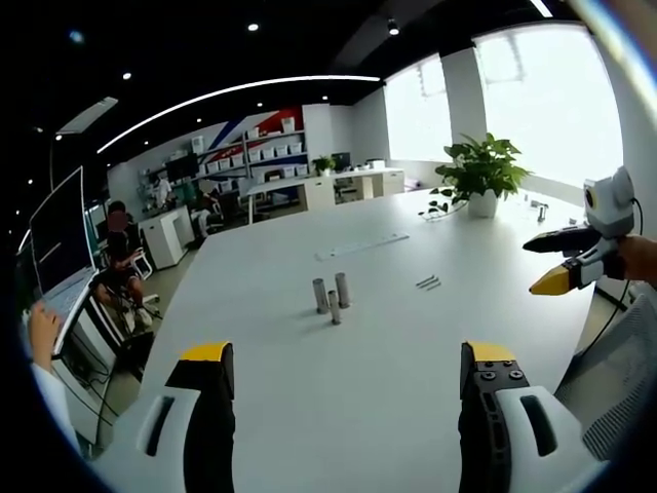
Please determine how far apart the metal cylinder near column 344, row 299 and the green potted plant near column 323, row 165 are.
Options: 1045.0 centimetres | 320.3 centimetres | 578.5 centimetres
320.3 centimetres
